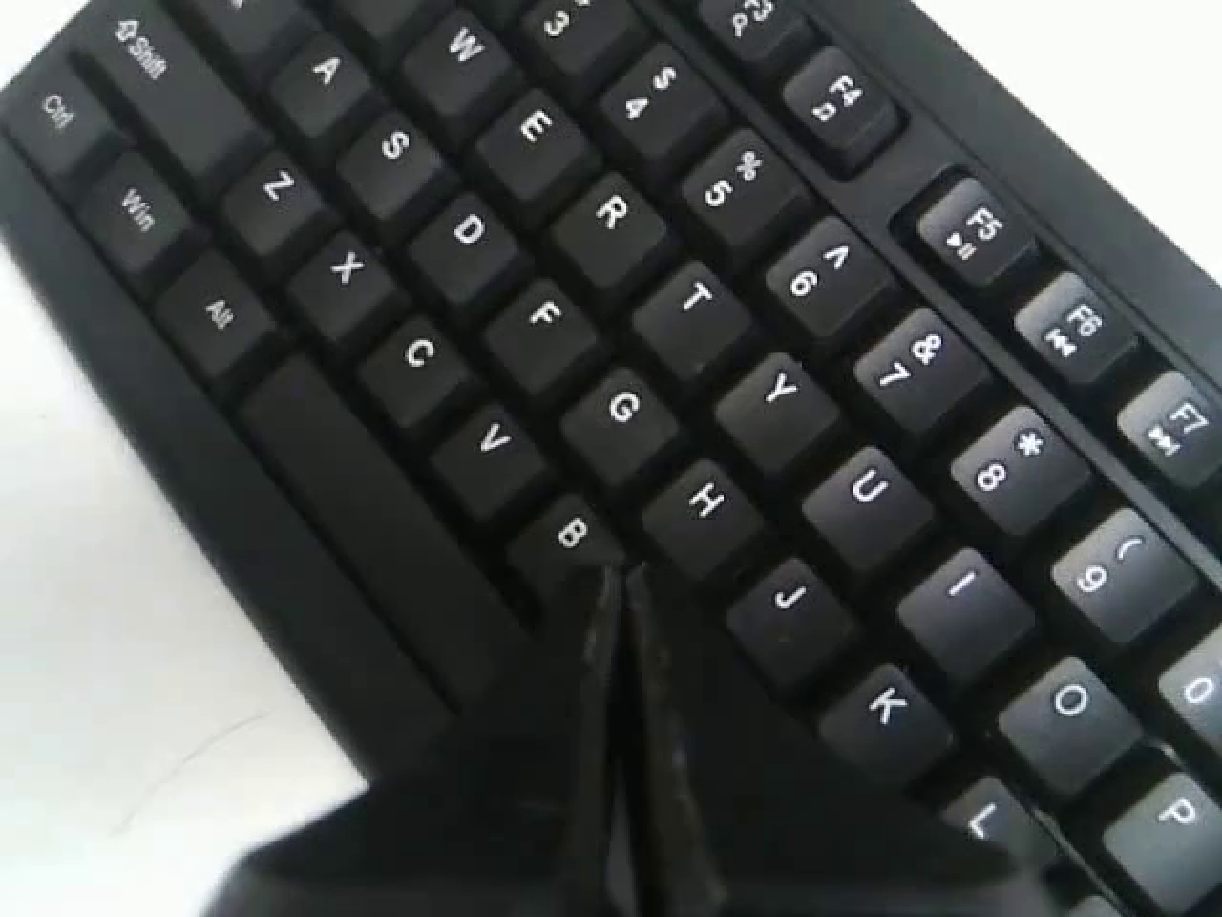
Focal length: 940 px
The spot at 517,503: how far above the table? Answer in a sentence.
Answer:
It's 0.018 metres up.
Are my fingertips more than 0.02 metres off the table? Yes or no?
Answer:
yes
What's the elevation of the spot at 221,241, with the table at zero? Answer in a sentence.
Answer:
Its height is 0.017 metres.
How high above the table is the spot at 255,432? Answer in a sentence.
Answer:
Its height is 0.016 metres.
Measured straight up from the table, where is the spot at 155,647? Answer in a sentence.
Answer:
Its height is 0.000 metres.
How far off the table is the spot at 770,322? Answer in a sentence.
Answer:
Its height is 0.017 metres.
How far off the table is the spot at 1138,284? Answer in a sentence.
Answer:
It's 0.017 metres up.
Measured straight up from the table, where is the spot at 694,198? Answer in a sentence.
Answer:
It's 0.020 metres up.
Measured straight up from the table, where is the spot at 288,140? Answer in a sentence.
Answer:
Its height is 0.017 metres.
